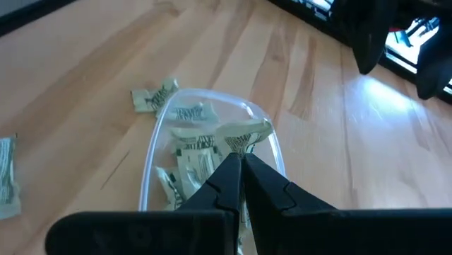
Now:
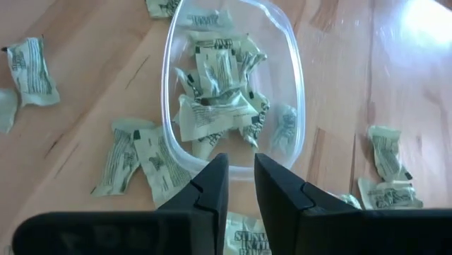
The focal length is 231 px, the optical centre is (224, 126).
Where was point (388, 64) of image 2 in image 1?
[363, 149]
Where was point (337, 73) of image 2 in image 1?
[318, 161]
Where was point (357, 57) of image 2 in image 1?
[334, 144]
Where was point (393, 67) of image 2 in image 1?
[368, 152]
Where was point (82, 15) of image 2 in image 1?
[64, 110]
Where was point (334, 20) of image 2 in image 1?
[310, 108]
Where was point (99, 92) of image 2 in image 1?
[69, 197]
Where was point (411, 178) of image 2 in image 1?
out of view
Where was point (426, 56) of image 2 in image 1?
[395, 139]
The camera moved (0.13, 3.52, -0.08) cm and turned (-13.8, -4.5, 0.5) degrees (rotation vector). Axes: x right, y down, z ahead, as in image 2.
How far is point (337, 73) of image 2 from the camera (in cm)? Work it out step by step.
In image 1: (318, 161)
Lens distortion: small
Corrected for the turn = (318, 161) rotated by (13.8, 4.5, -0.5) degrees = (339, 104)
Shift in y = 104 - 73 = 31 px
Pixels from centre = 104 - 126 = -22 px
Depth = (focal length × move down - pixels from centre × move ahead) / shift = (231 × 3.52 - (-22) × (-0.08)) / 31 = (813.12 - 1.76) / 31 = 811.36 / 31 = 26.2 cm
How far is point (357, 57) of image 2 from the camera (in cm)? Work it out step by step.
In image 1: (334, 144)
Lens distortion: small
Corrected for the turn = (334, 144) rotated by (13.8, 4.5, -0.5) degrees = (359, 86)
Shift in y = 86 - 57 = 29 px
Pixels from centre = 86 - 126 = -40 px
Depth = (focal length × move down - pixels from centre × move ahead) / shift = (231 × 3.52 - (-40) × (-0.08)) / 29 = (813.12 - 3.2) / 29 = 809.92 / 29 = 27.9 cm
